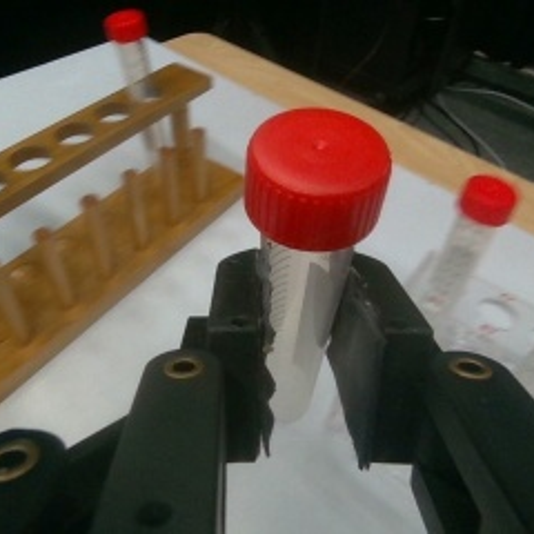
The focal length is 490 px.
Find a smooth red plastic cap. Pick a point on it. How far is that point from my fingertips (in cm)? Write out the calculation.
Where the fingertips would meet: at (288, 294), depth ~ 11.2 cm
Smooth red plastic cap: at (488, 194), depth ~ 18.3 cm
Ahead = object depth - fingertip depth = 18.3 - 11.2 = 7.1 cm
Right of the fingertips ~ 8.1 cm
Down from the fingertips ~ -3.4 cm
Distance = sqrt(ahead**2 + right**2 + down**2) = sqrt(7.1**2 + 8.1**2 + (-3.4)**2) = 11.3 cm
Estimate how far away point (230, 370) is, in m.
0.074
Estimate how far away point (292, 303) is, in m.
0.078
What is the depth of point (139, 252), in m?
0.310
